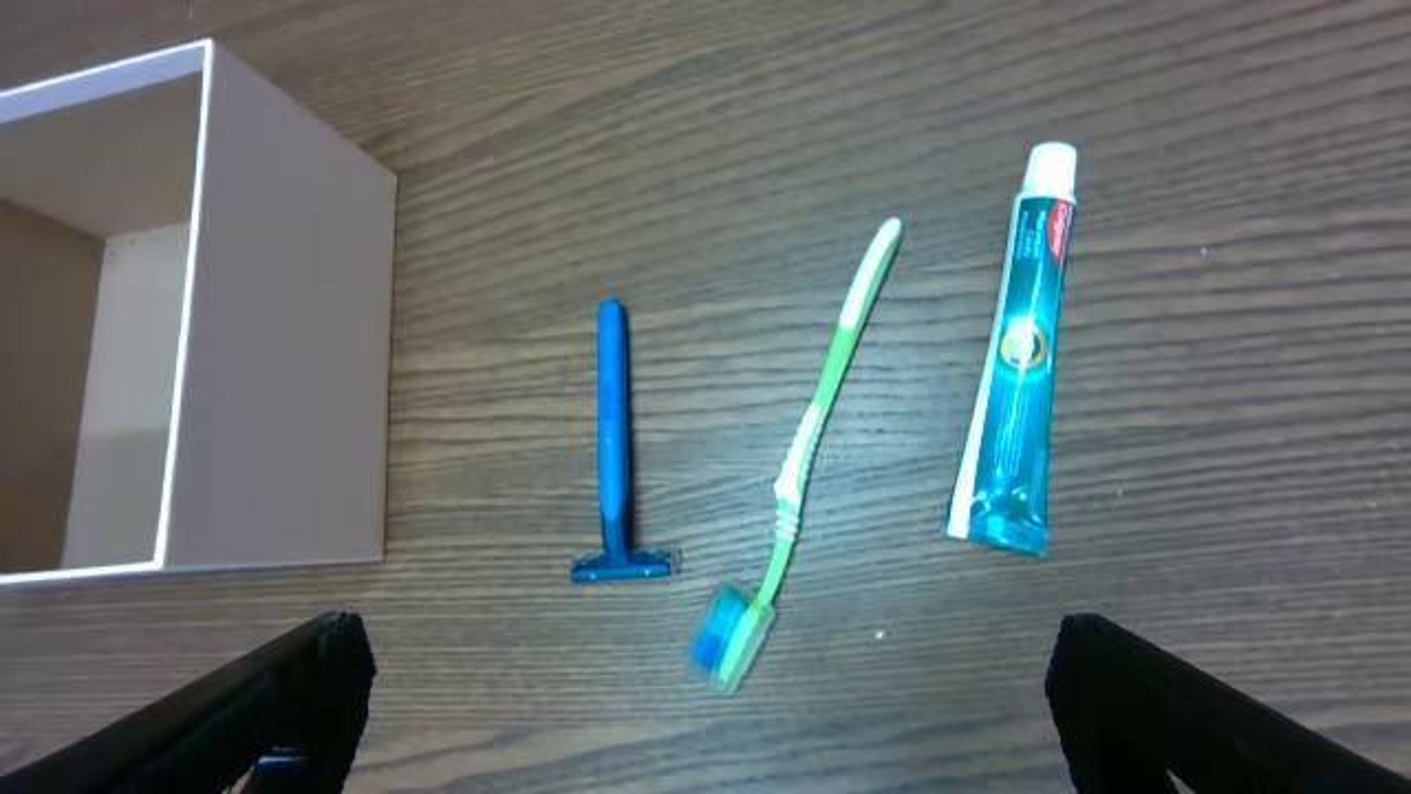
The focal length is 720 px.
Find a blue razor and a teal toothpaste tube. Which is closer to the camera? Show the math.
Blue razor: pixel (625, 563), depth ≈ 27.3 cm
Teal toothpaste tube: pixel (997, 517), depth ≈ 24.6 cm
Depths: 24.6 < 27.3
Closer: teal toothpaste tube
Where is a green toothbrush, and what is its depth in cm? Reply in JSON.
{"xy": [737, 620], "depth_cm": 25.9}
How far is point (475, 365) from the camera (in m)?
0.320
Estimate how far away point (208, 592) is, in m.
0.329
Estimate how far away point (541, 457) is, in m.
0.303
